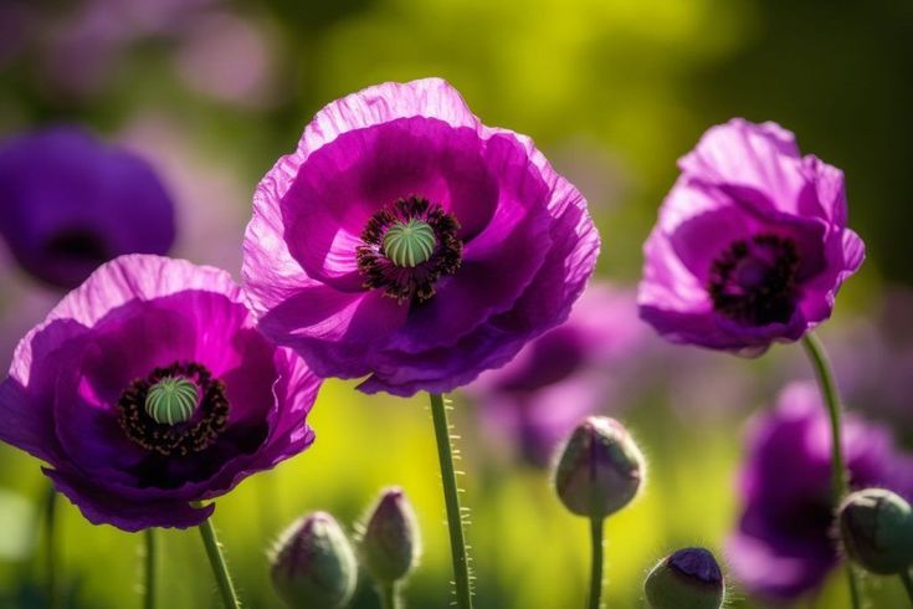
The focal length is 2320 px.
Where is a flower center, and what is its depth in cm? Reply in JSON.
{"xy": [174, 409], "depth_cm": 61.1}
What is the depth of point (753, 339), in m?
0.65
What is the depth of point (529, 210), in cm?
60.9
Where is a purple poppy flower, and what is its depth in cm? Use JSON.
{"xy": [413, 242], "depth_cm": 62.1}
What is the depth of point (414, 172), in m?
0.63
